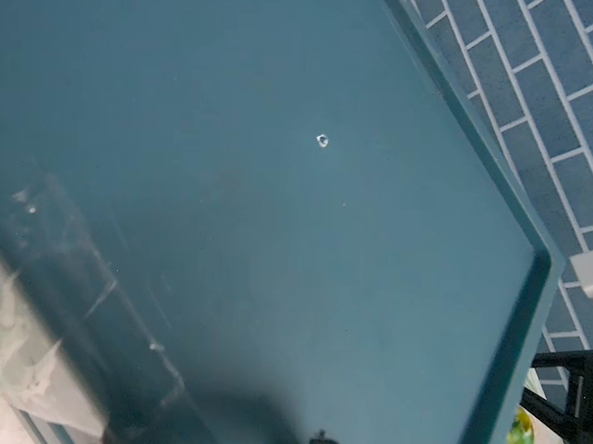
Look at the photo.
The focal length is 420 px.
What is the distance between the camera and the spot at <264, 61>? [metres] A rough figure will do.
0.13 m

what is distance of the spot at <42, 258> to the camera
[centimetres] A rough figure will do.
7 cm

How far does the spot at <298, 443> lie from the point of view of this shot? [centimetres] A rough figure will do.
10 cm

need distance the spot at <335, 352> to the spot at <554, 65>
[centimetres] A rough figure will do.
64 cm

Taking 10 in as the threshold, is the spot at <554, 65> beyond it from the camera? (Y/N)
Y

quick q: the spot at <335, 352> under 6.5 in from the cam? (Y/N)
Y

